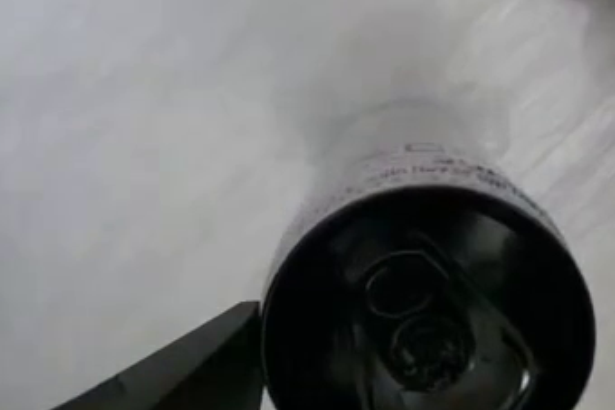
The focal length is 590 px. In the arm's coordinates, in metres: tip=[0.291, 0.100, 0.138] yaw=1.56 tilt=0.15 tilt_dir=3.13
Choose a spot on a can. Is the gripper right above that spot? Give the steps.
Can: pixel (427, 345)
Going straight down, the gripper lands at: (442, 339)
Error right in the image ≈ -0.003 m
Error up in the image ≈ 0.002 m
Image right, in the arm's axes = (cos(yaw), sin(yaw)) = (cos(1.56), sin(1.56)) = (0.011, 1.000)
Image up, in the arm's axes = (-sin(yaw), cos(yaw)) = (-1.000, 0.011)
Move = error right * image right + error up * image up = -0.003 * (0.011, 1.000) + 0.002 * (-1.000, 0.011) = (-0.002, -0.003) m
Goal = tip + move = (0.291, 0.100) + (-0.002, -0.003) = (0.289, 0.097) m
Length of the move = sqrt((-0.002)^2 + (-0.003)^2) = 0.004 m
Lined up (within 0.02 m)? 0.004 < 0.02, so yes
